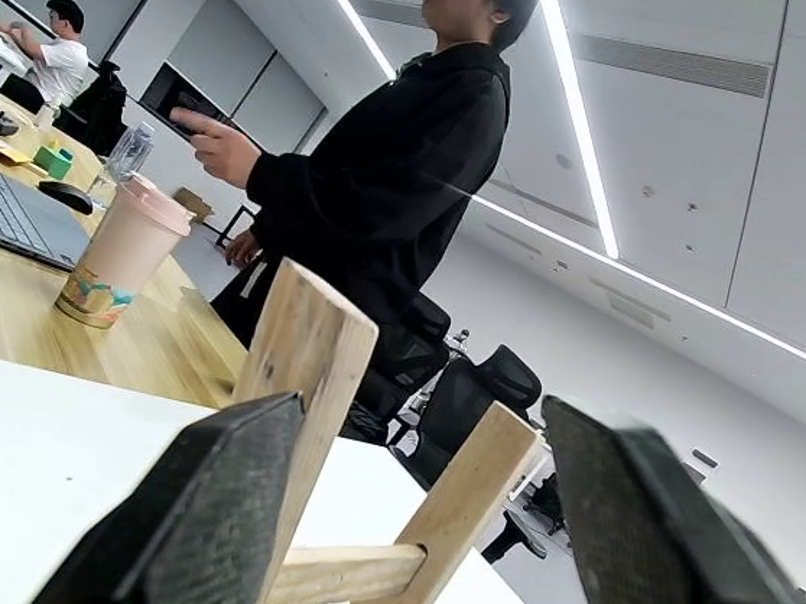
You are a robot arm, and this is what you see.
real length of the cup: 0.190 m.
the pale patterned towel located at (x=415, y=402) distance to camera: Pale patterned towel not found.
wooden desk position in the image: (x=22, y=292)
